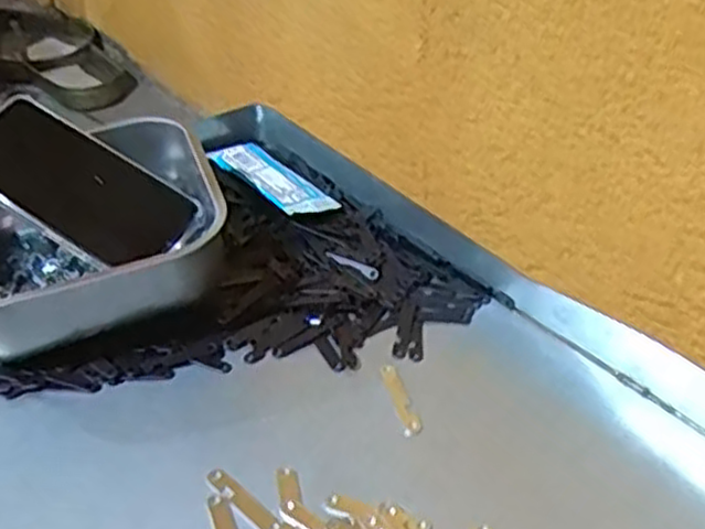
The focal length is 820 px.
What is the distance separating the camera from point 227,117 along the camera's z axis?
0.696 metres

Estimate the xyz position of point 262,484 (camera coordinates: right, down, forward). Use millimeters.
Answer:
(-47, 115, 428)

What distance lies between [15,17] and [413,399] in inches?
96.09

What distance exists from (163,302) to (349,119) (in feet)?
4.719

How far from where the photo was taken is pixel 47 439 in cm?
45.5

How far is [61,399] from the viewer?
47.9cm

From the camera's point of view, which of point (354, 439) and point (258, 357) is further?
point (258, 357)

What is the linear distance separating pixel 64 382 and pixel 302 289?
0.518 ft

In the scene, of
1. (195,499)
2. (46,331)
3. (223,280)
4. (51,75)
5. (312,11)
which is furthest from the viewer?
(51,75)

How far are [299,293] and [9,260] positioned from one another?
0.201m

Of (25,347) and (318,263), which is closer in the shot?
(25,347)

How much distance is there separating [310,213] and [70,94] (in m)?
2.202

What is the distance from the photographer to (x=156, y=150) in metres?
0.592

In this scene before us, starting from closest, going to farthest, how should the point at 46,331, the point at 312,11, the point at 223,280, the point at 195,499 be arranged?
the point at 195,499 → the point at 46,331 → the point at 223,280 → the point at 312,11

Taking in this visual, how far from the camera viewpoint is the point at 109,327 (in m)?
0.491

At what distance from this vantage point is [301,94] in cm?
191.4

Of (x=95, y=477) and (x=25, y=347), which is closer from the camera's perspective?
(x=95, y=477)

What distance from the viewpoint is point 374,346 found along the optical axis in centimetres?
50.6

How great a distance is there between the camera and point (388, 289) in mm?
542

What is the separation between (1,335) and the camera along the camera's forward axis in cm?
46.6

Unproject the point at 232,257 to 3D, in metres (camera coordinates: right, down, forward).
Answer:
(-0.081, -0.005, 0.553)

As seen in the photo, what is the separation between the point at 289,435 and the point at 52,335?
15.4 cm

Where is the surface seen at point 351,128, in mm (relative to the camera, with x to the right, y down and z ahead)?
(-3, -315, 1889)
